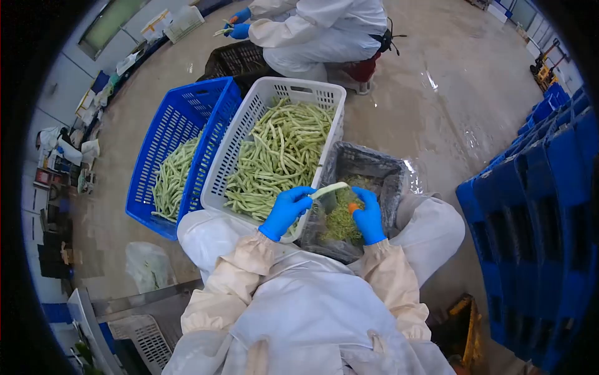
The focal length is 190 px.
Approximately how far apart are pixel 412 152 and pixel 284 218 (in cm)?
72.3

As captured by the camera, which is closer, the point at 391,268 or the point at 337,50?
the point at 391,268

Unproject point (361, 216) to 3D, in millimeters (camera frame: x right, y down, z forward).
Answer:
(104, 36, 417)

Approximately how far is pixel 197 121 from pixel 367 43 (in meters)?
0.97

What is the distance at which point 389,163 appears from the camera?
25.62 inches

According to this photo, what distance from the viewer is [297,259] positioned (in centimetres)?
44.5

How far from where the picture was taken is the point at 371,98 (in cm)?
85.0

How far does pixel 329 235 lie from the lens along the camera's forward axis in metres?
0.76

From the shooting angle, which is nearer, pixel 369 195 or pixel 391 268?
pixel 391 268

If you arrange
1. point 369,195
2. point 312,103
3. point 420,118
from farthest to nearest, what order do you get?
point 420,118 → point 312,103 → point 369,195

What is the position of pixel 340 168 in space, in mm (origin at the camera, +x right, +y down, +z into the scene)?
(106, -127, 770)

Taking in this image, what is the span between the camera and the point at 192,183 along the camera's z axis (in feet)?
1.76

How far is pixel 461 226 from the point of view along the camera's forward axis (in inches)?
13.72

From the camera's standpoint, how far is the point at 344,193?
0.79 meters

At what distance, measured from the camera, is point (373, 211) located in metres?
0.42

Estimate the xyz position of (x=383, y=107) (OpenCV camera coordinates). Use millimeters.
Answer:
(352, -463, 844)

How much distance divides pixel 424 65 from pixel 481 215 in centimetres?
92.5

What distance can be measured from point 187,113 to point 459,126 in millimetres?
1461

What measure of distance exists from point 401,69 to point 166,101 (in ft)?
4.24

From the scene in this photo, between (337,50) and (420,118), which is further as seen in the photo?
(420,118)

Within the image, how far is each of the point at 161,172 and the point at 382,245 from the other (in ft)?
3.12

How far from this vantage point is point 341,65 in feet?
2.39

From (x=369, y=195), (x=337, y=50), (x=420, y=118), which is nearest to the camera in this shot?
(x=369, y=195)
